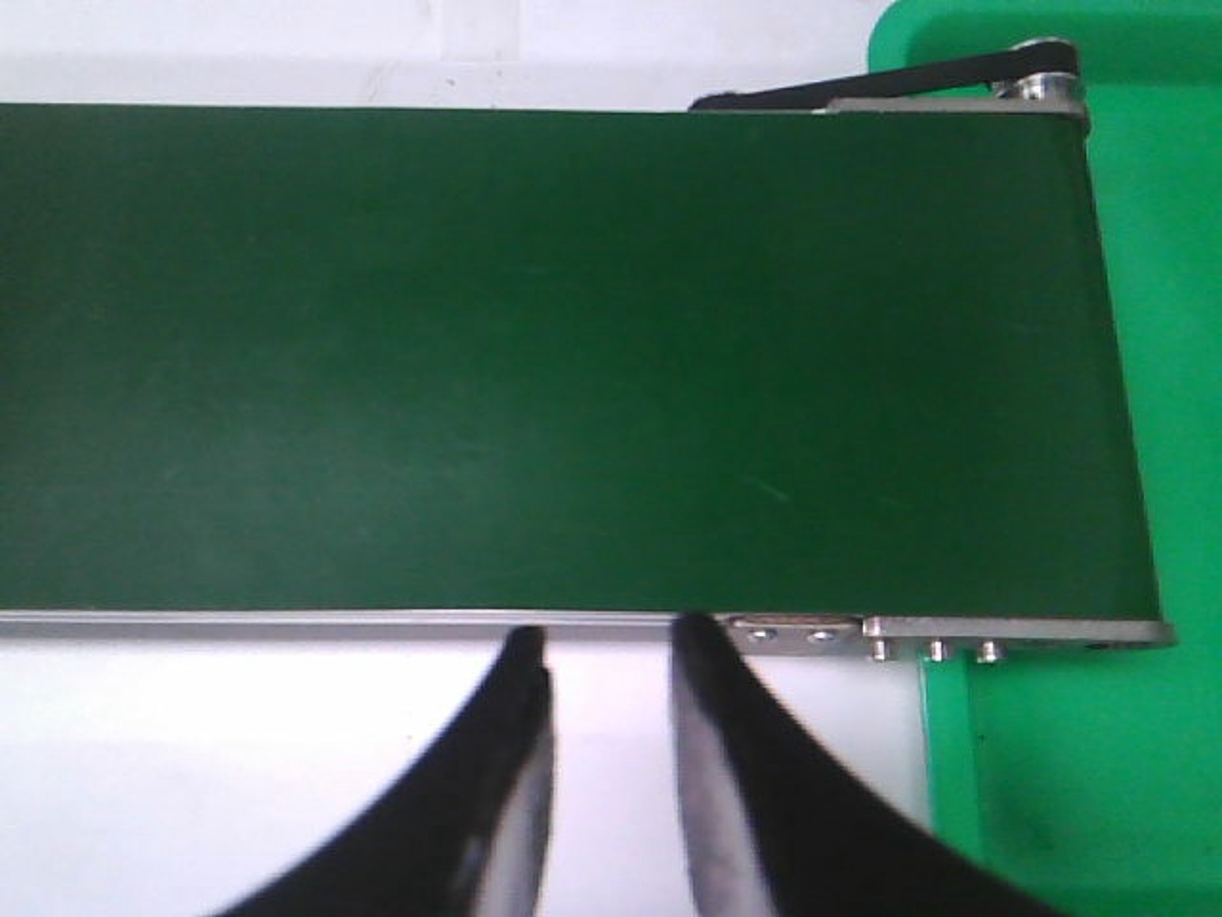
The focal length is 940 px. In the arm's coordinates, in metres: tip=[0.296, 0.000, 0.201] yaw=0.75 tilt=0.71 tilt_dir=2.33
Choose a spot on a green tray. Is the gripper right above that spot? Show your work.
Green tray: at (1075, 765)
Spot straight below the gripper: (634, 745)
Offset right in the image ≈ 0.138 m
Offset up in the image ≈ -0.008 m
Image right, in the arm's axes = (cos(yaw), sin(yaw)) = (cos(0.75), sin(0.75)) = (0.732, 0.682)
Image up, in the arm's axes = (-sin(yaw), cos(yaw)) = (-0.682, 0.732)
Move = offset right × image right + offset up × image up = 0.138 × (0.732, 0.682) + (-0.008) × (-0.682, 0.732) = (0.106, 0.088) m
Goal = tip + move = (0.296, 0.000) + (0.106, 0.088) = (0.402, 0.088) m
Distance to move = √(0.106² + 0.088²) = 0.138 m
Lined up (within 0.02 m)? 0.138 ≥ 0.02, so no
